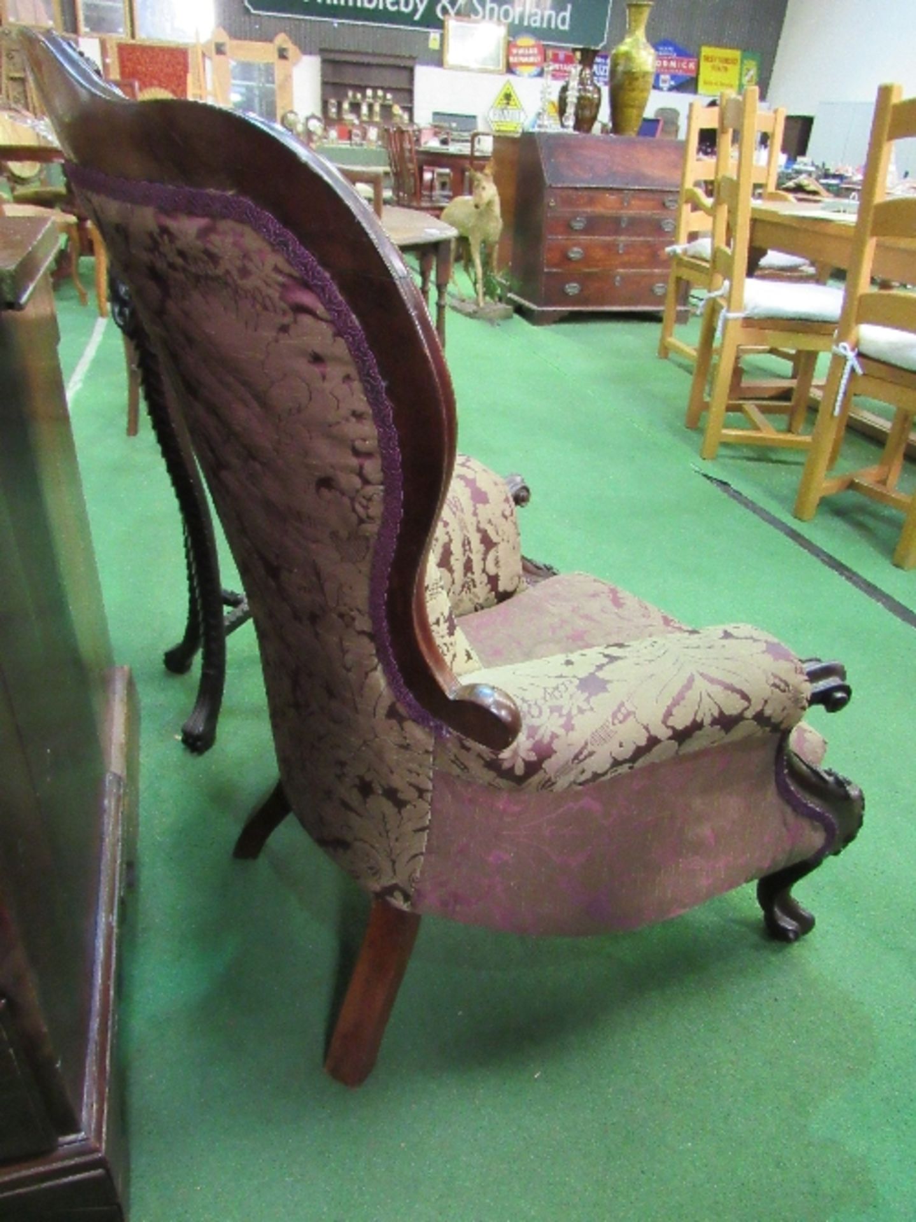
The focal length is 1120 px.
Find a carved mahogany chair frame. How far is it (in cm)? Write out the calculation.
Position in the image: (401, 541)
Edges: (63, 43), (651, 916)
Size in the image = sqrt((651 - 63)^2 + (916 - 43)^2) = 1053 px
True size: about 85.9 cm
Depth = focal length * true size / size in the image = 1120 * 85.9 / 1053 = 91.4 cm
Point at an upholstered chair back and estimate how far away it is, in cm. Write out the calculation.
Position in the image: (297, 439)
Edges: (187, 103), (407, 891)
Size in the image = sqrt((407 - 187)^2 + (891 - 103)^2) = 818 px
True size: about 65.0 cm
Depth = focal length * true size / size in the image = 1120 * 65.0 / 818 = 89.0 cm
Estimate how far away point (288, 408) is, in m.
0.868
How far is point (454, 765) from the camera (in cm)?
106.5
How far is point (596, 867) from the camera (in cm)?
118.4
